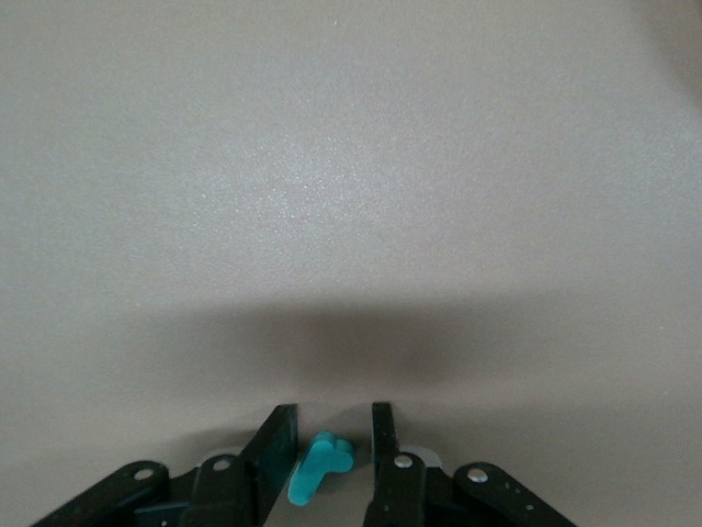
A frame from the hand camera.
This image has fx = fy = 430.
Prompt: i need the depth for the spot at pixel (461, 359)
Response: around 6.2 inches

Prompt: Can you tell how far the spot at pixel (674, 115) is from the camera?
Response: around 6.3 inches

Prompt: Tell me how far into the scene the teal letter located at (318, 466) sits, measured from the camera.
Response: around 5.8 inches

Prompt: Camera-to-spot at pixel (313, 385) range?
Response: around 6.1 inches

